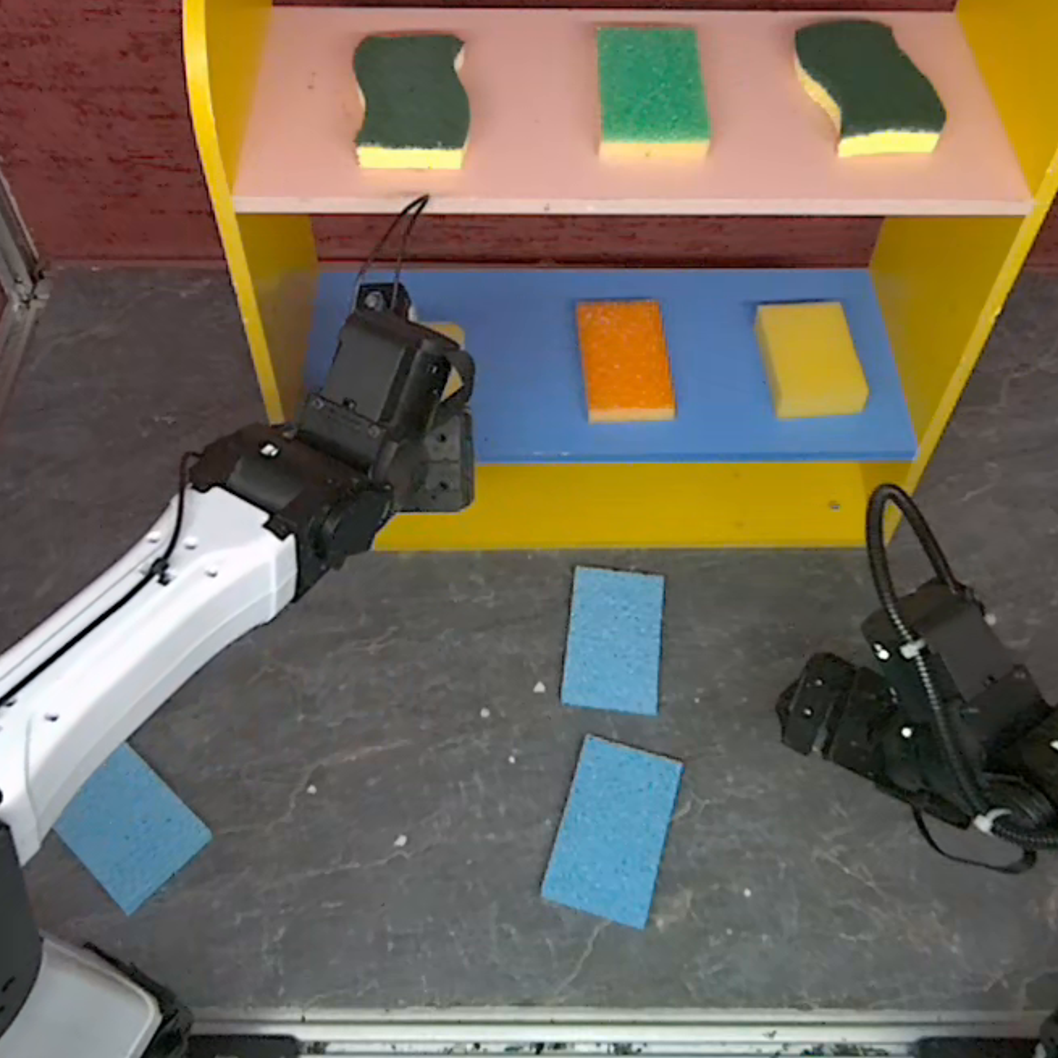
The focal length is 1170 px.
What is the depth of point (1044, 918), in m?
0.838
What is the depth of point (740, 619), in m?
0.987
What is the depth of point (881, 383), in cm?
95.1
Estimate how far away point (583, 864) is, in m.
0.844
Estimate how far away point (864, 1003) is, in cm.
80.4
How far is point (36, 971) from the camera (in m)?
0.480
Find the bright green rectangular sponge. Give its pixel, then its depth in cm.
(653, 105), 73.2 cm
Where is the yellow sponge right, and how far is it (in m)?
(816, 367), 0.941 m
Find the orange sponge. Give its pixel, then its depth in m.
(625, 351), 0.959 m
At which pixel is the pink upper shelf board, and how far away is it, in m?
(532, 78), 0.777 m
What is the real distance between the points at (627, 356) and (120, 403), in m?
0.511
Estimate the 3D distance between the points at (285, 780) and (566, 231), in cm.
62.0
